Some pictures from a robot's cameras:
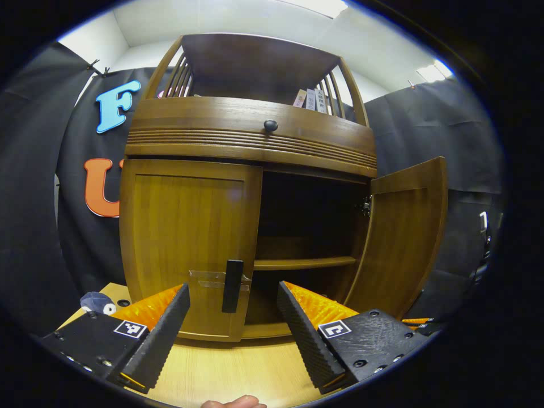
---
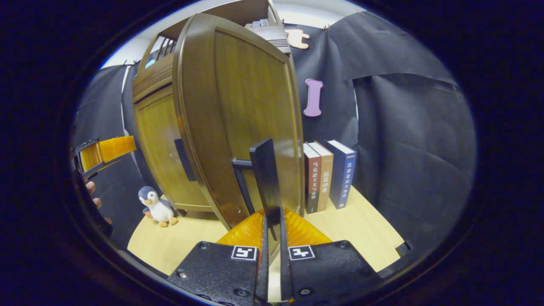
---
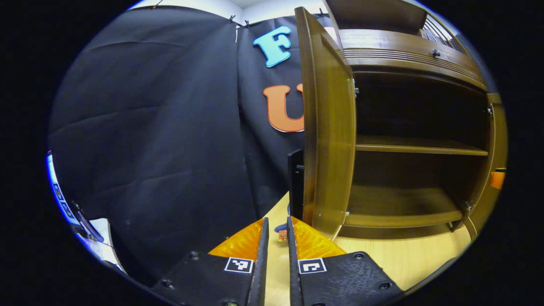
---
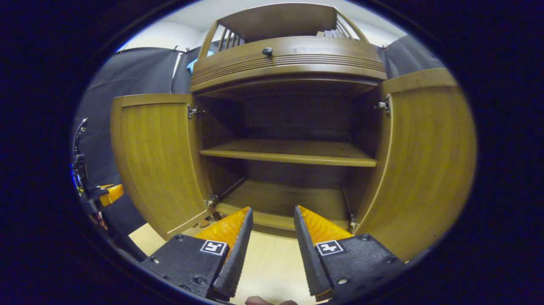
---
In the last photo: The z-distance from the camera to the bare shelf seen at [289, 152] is 36.1 centimeters.
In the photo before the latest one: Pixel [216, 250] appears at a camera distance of 7.7 centimeters.
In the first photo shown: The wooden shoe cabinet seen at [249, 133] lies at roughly 30.6 centimeters from the camera.
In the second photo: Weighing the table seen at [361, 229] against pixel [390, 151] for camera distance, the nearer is the table seen at [361, 229].
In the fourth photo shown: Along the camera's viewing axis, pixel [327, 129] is 53.4 centimeters out.
